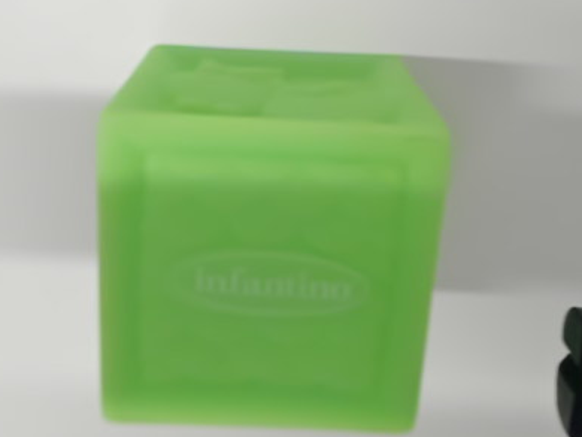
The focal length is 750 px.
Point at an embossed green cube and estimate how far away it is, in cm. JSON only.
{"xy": [273, 182], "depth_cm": 10.8}
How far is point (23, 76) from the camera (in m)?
0.158
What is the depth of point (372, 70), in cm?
14.3
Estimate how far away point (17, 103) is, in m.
0.159
